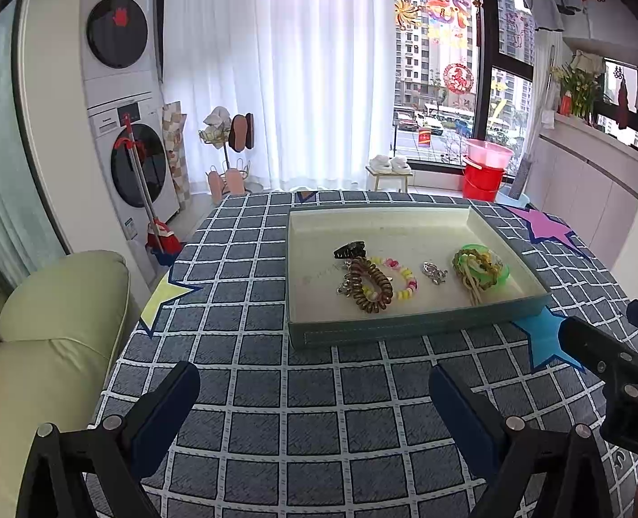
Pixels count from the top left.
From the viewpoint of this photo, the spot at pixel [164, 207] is 155.9 cm away.
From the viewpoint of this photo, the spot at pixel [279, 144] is 178.9 cm away.
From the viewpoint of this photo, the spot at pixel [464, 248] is 32.3 cm away.
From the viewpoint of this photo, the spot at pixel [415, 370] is 20.9 cm away.
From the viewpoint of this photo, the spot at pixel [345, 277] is 29.2 cm away.
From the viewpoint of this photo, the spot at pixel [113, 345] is 38.6 cm away.
